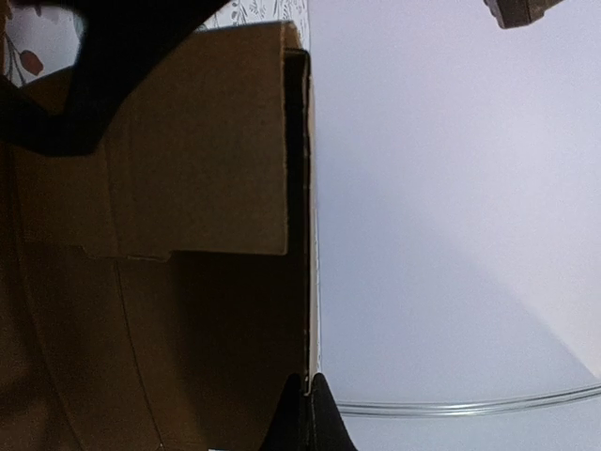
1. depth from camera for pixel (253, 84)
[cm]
About 6 centimeters
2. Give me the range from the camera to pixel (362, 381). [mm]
About 745 millimeters
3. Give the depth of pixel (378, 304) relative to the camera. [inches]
About 27 inches
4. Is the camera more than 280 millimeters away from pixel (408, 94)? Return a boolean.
True
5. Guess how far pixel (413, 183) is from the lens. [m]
About 0.60 meters
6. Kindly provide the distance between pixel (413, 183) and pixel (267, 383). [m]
About 0.55 meters
